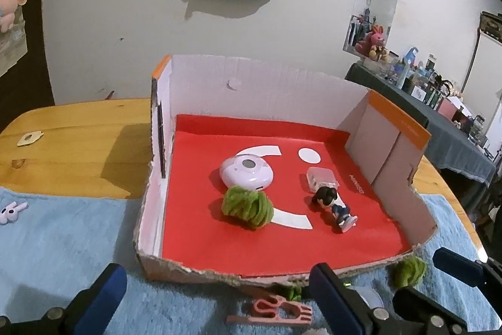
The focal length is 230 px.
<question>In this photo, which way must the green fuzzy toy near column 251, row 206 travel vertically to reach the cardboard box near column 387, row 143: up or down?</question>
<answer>up</answer>
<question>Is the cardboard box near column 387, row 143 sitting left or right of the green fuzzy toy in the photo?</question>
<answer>right</answer>
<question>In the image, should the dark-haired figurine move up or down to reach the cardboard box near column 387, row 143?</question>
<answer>up</answer>
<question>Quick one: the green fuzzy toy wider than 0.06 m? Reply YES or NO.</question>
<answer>NO</answer>
